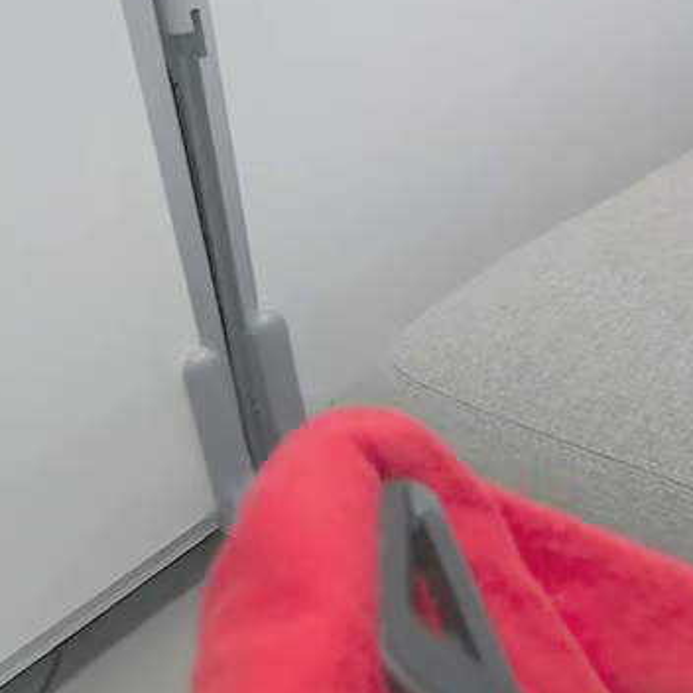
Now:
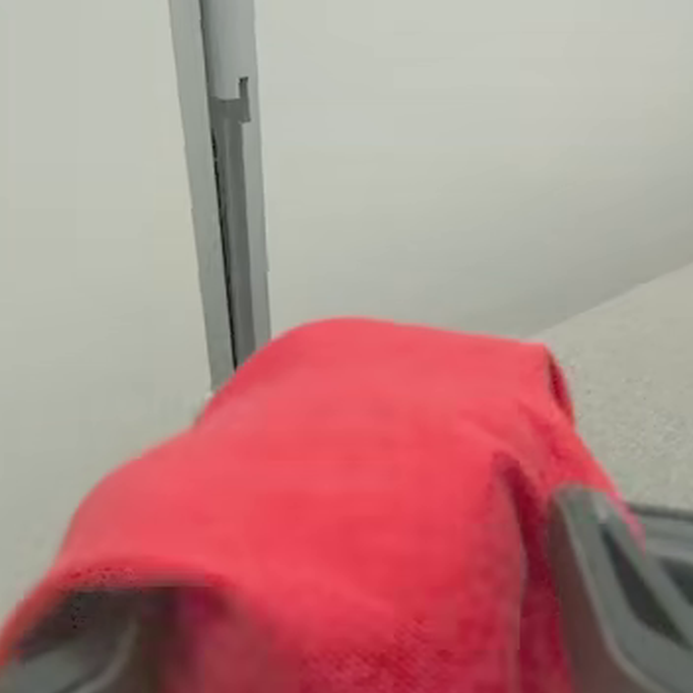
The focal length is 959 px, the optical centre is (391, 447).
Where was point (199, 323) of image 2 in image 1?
[177, 273]
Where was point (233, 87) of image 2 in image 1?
[185, 20]
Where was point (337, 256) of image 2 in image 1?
[312, 191]
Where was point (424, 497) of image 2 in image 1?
moved
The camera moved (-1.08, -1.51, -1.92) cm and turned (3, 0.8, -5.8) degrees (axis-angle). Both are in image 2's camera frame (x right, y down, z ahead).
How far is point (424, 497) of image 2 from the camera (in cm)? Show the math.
Same point in image 1: it moved, so can't triangulate
Depth ≈ 9.3 cm
